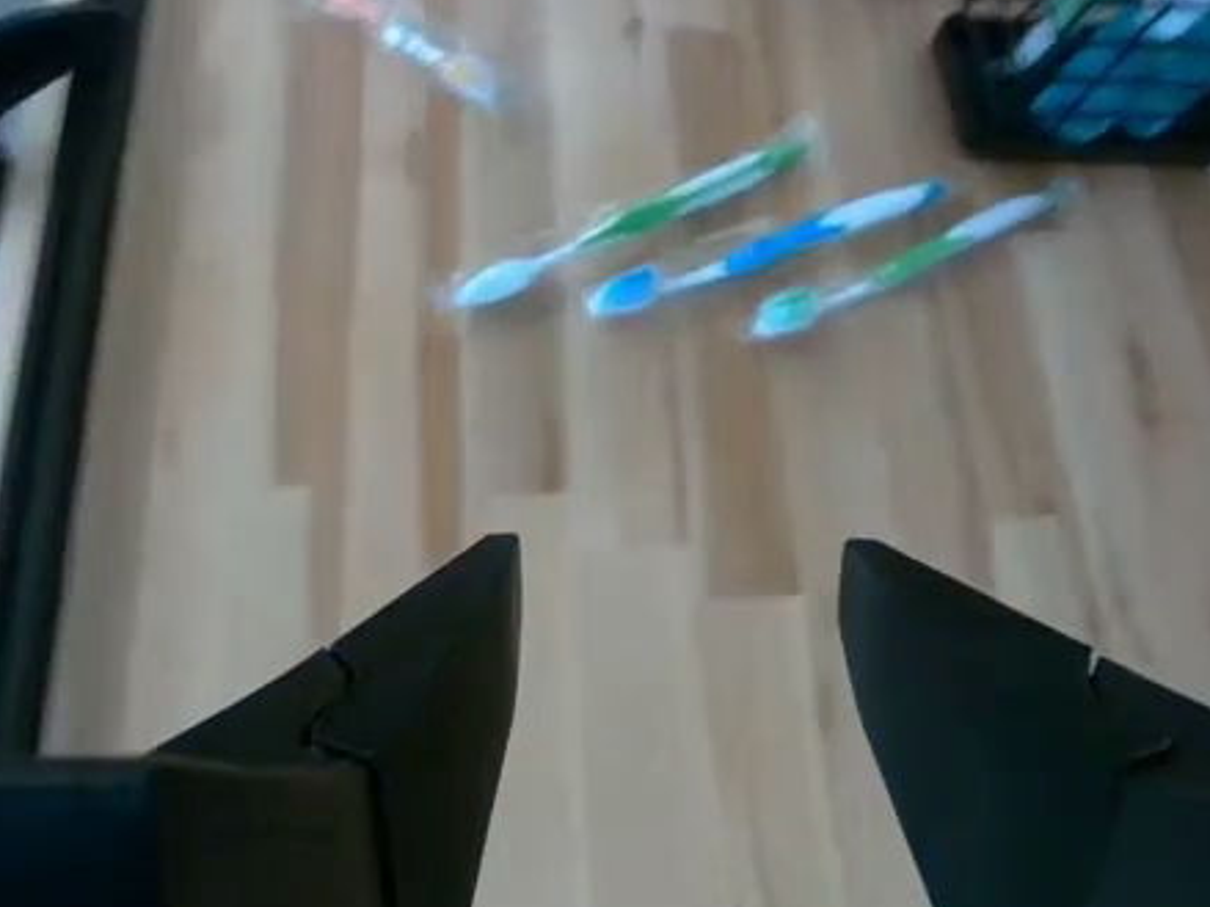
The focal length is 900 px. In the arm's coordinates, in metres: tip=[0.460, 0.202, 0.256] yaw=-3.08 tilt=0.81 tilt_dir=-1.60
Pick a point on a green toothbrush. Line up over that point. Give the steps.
Green toothbrush: at (508, 277)
Spot straight below the gripper: (576, 778)
Gap right in the image ≈ -0.031 m
Gap up in the image ≈ 0.188 m
Image right, in the arm's axes = (cos(yaw), sin(yaw)) = (cos(-3.08), sin(-3.08)) = (-0.998, -0.062)
Image up, in the arm's axes = (-sin(yaw), cos(yaw)) = (0.062, -0.998)
Move = gap right · image right + gap up · image up = -0.031 · (-0.998, -0.062) + 0.188 · (0.062, -0.998) = (0.043, -0.186) m
Goal = tip + move = (0.460, 0.202) + (0.043, -0.186) = (0.503, 0.016) m
Length of the move = √(0.043² + (-0.186)²) = 0.191 m
Lined up before moving (within 0.02 m)? 0.191 ≥ 0.02, so no
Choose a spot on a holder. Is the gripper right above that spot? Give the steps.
Holder: at (1114, 73)
Spot straight below the gripper: (576, 778)
Gap right in the image ≈ 0.236 m
Gap up in the image ≈ 0.294 m
Image right, in the arm's axes = (cos(yaw), sin(yaw)) = (cos(-3.08), sin(-3.08)) = (-0.998, -0.062)
Image up, in the arm's axes = (-sin(yaw), cos(yaw)) = (0.062, -0.998)
Move = gap right · image right + gap up · image up = 0.236 · (-0.998, -0.062) + 0.294 · (0.062, -0.998) = (-0.217, -0.308) m
Goal = tip + move = (0.460, 0.202) + (-0.217, -0.308) = (0.243, -0.106) m
Length of the move = √((-0.217)² + (-0.308)²) = 0.377 m
Lined up (within 0.02 m)? 0.377 ≥ 0.02, so no
